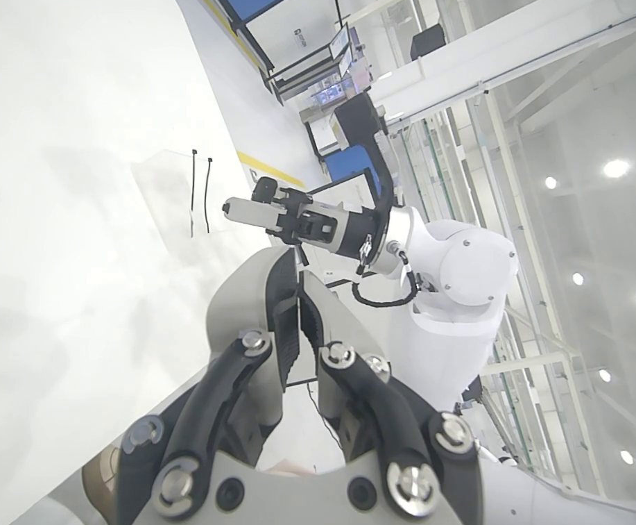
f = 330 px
- estimated 3D distance, the surface at 302,175 to the surface at 594,2: 2.8 metres.
- depth at the surface at 406,236: 0.3 metres.
- the surface at 302,175 camera distance: 3.5 metres.
- depth at the surface at 594,2: 2.7 metres.
